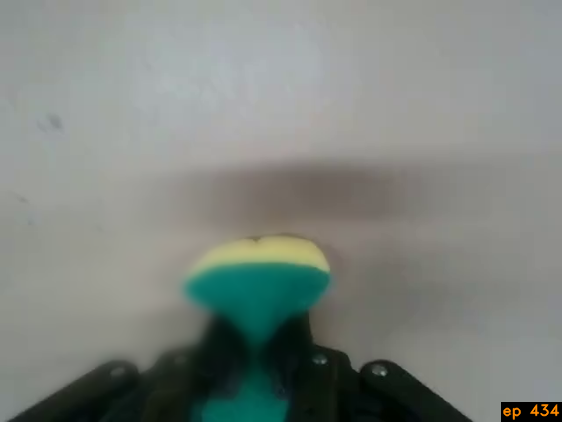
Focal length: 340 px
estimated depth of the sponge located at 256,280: 13.2 cm
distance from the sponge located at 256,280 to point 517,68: 14.8 cm
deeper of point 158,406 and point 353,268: Point 353,268
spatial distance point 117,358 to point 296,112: 16.2 cm
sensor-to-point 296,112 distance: 15.6 cm
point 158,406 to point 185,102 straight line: 12.4 cm
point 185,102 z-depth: 15.6 cm
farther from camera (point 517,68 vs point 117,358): Point 117,358
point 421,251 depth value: 17.0 cm
